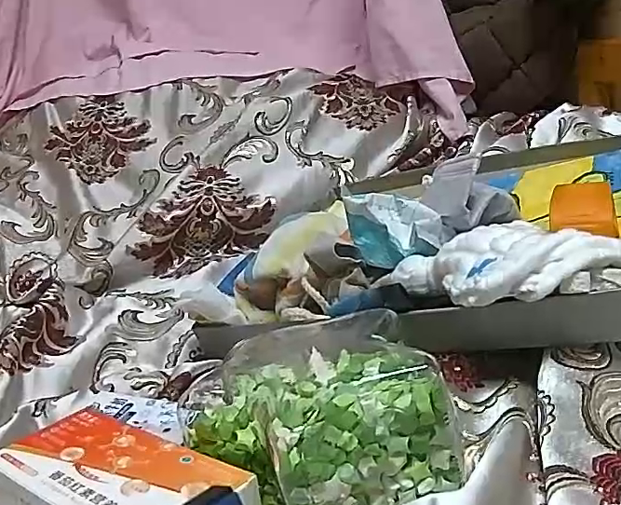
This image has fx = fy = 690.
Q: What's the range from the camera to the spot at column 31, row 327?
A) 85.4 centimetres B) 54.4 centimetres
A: B
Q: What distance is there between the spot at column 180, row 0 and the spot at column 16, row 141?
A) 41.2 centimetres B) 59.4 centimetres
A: A
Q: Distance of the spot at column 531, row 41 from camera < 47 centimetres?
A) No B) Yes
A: A
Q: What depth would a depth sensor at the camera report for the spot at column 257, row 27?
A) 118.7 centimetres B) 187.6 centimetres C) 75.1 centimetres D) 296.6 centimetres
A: A
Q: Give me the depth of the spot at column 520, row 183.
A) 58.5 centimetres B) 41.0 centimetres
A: A
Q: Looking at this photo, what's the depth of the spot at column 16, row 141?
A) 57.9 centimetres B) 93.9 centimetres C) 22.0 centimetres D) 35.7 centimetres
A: B
